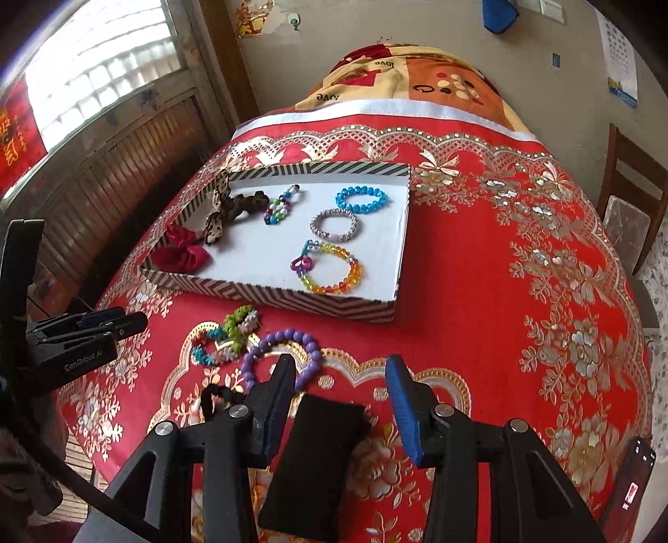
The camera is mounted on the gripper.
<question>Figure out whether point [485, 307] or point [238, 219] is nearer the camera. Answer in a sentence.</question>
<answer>Comparing point [238, 219] with point [485, 307], the nearer to the camera is point [485, 307].</answer>
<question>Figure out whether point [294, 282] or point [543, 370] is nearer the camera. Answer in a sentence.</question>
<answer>Comparing point [543, 370] with point [294, 282], the nearer to the camera is point [543, 370].</answer>
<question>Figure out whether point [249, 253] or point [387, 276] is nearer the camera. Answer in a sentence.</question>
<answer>Comparing point [387, 276] with point [249, 253], the nearer to the camera is point [387, 276].</answer>
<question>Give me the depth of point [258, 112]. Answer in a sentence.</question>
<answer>The camera sees point [258, 112] at a depth of 75.8 cm.</answer>
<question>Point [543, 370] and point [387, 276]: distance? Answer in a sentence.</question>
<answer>Going straight from point [543, 370] to point [387, 276] covers 17.7 cm.</answer>
